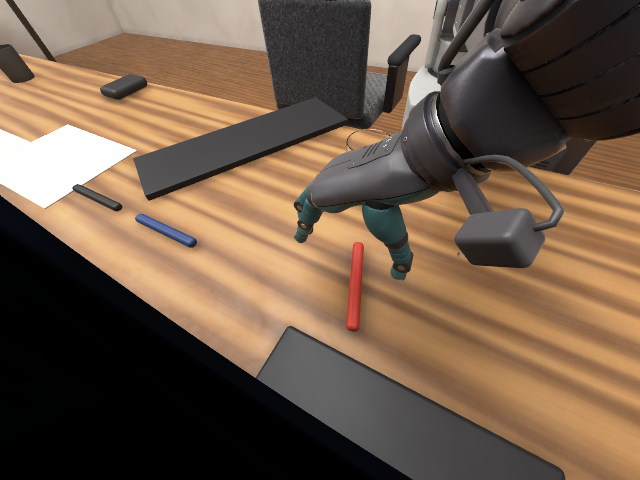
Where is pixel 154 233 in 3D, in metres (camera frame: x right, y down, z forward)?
(-0.267, -0.010, 0.440)

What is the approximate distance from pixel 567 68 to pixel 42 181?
2.549 feet

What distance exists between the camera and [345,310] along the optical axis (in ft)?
1.117

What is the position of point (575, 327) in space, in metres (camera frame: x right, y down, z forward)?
(0.293, 0.100, 0.313)

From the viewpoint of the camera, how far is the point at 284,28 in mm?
1012

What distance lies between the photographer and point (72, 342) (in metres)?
0.077

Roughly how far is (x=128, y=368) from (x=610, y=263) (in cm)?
52.5

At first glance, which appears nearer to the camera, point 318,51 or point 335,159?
point 335,159

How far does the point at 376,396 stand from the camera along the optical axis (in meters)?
0.270

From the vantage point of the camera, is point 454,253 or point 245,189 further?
point 245,189

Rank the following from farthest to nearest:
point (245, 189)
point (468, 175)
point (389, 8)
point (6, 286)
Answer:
1. point (389, 8)
2. point (245, 189)
3. point (468, 175)
4. point (6, 286)

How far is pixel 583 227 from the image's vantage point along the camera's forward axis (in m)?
0.403

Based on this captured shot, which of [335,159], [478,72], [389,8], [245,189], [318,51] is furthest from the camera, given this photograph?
[389,8]

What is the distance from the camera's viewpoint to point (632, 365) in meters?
0.286

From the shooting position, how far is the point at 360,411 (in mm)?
262

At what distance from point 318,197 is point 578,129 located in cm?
15.8

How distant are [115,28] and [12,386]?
227.34 inches

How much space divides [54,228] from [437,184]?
0.595 m

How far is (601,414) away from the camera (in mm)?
261

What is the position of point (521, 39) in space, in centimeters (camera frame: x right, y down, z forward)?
(8.2, -8.1, 11.1)

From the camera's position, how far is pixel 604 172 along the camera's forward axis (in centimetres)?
157.2

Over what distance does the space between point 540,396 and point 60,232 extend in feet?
2.284

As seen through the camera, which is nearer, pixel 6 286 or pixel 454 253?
pixel 6 286
